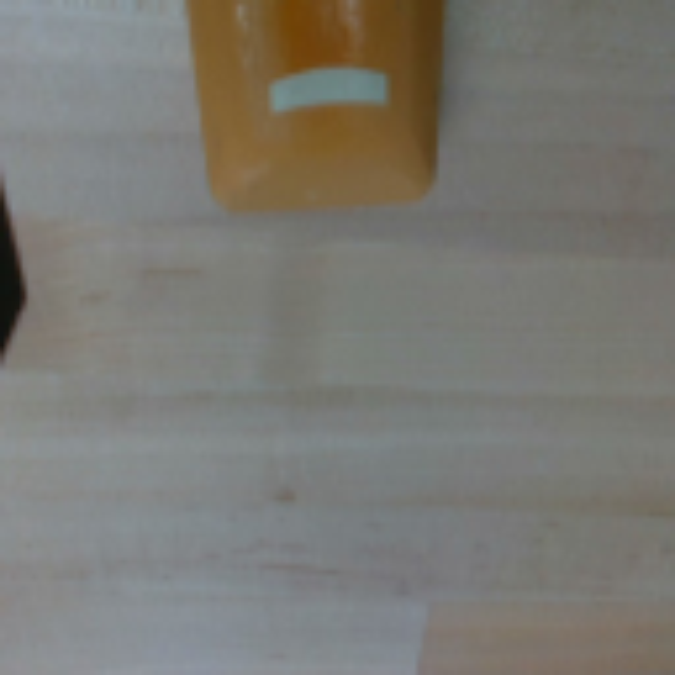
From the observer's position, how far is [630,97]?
0.463ft

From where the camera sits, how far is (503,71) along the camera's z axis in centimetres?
13.6

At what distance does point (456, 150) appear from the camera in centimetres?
14.3

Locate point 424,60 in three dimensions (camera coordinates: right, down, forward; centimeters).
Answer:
(1.6, -3.9, 12.4)

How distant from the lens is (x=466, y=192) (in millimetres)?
148

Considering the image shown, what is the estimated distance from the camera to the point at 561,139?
144mm

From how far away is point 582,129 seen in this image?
5.64 inches

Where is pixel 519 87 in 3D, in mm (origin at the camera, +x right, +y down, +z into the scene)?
(38, -39, 138)

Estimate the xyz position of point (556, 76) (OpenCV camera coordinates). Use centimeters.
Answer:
(4.6, -4.1, 13.7)

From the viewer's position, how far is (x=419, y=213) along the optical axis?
0.149m

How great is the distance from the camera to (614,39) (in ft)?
0.443

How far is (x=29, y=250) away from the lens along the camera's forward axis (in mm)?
146
